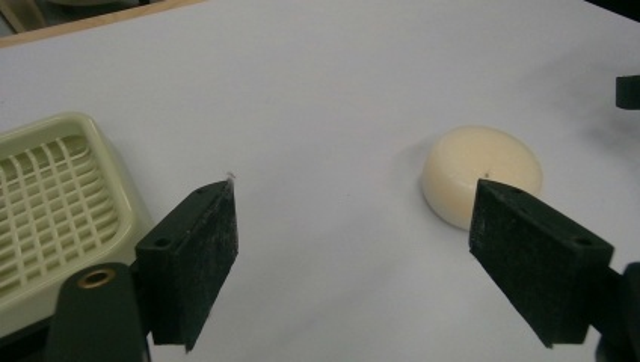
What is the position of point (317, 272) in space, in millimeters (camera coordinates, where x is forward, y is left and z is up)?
(184, 1, -51)

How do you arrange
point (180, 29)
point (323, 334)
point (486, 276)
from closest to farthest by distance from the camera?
point (323, 334) → point (486, 276) → point (180, 29)

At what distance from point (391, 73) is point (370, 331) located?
22.4 centimetres

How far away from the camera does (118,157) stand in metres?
0.23

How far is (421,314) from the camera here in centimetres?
17.2

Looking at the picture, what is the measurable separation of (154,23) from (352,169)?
0.28 metres

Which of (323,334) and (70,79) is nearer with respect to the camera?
(323,334)

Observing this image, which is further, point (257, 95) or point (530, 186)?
point (257, 95)

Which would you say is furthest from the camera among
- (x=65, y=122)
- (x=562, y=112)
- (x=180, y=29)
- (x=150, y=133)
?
(x=180, y=29)

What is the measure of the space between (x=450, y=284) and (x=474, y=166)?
6.9 cm

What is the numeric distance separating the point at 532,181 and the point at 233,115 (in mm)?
211

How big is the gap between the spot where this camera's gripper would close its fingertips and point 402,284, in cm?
9.2

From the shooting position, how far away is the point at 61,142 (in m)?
0.21

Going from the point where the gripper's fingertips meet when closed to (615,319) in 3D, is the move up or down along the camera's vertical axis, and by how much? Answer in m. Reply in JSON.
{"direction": "down", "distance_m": 0.019}

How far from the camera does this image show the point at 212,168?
22.8cm

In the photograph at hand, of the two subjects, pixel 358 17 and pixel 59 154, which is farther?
pixel 358 17

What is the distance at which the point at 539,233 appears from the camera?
0.07 m

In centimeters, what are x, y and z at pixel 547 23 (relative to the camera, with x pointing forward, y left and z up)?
(36.1, -25.2, 17.6)

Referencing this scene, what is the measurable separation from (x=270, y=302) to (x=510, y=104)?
25.1 cm

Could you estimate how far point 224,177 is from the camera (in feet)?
0.73

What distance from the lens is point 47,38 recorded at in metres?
0.32

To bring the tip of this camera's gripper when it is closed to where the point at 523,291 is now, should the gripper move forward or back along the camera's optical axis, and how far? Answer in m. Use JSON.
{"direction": "back", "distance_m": 0.035}

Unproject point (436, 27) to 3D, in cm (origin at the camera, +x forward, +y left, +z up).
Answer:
(35.0, -12.5, 16.5)

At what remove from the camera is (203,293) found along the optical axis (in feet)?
0.25

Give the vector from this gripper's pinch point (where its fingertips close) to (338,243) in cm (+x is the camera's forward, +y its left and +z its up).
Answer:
(8.2, -0.1, -3.0)

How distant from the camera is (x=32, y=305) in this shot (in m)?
0.15

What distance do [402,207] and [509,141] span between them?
0.08 m
